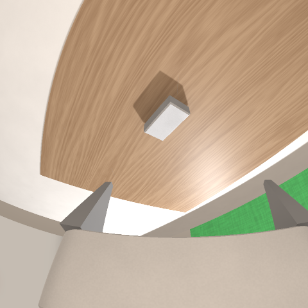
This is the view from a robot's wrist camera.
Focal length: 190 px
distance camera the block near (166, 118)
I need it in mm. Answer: Somewhere near 189 mm.
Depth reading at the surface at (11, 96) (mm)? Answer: Its depth is about 176 mm.
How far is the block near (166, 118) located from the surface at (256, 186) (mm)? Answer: Roughly 279 mm.
